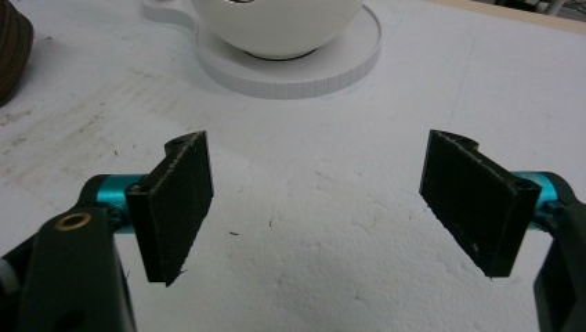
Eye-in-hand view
Input: Camera distance of pixel (73, 202)? Use cm. Digits only.
Output: 17.5
Input: Which of the two, pixel (582, 116) or pixel (335, 262), is further from the camera?
Output: pixel (582, 116)
Input: How far away does pixel (166, 93) sit from the point where this was shot? Use cm. Digits only.
Output: 23.5
Input: depth of pixel (180, 67)
Use cm. Digits only.
Output: 25.7
Input: Could you estimate how far pixel (15, 192) is from the camera? Use cm. Digits only.
Output: 18.0
Input: If I'm looking through this camera, how far away is pixel (288, 270)? Use cm. Digits only.
Output: 14.9
Input: Find the distance between pixel (288, 270) and pixel (73, 202). Use cm. Digits only.
Output: 13.3
Input: Pixel (166, 93) and pixel (335, 262): distance? Use cm. Digits only.
Output: 18.1
